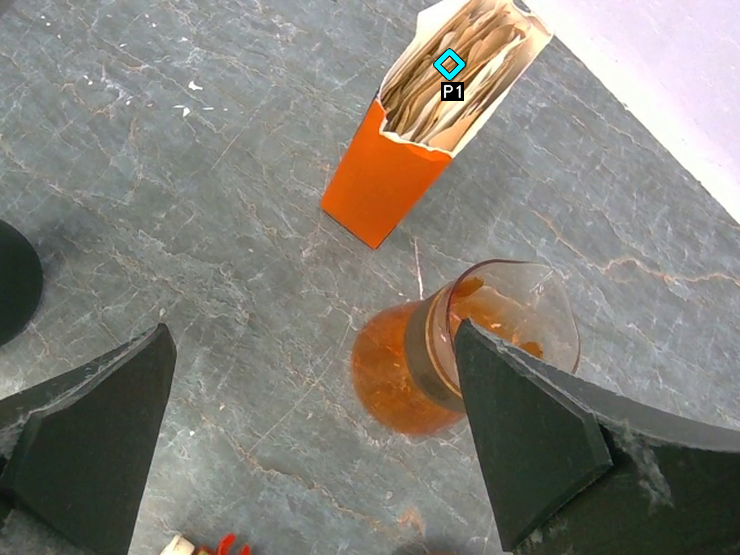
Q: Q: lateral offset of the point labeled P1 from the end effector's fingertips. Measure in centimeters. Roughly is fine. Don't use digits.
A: right: eight centimetres
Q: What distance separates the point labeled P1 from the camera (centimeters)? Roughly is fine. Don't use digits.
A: twenty-nine centimetres
